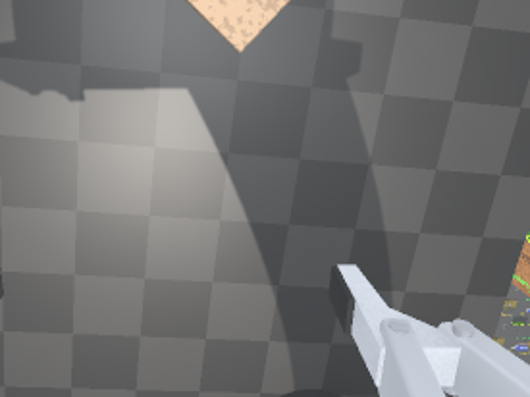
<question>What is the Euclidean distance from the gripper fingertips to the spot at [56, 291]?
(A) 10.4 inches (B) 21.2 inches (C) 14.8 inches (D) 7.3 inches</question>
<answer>(D)</answer>
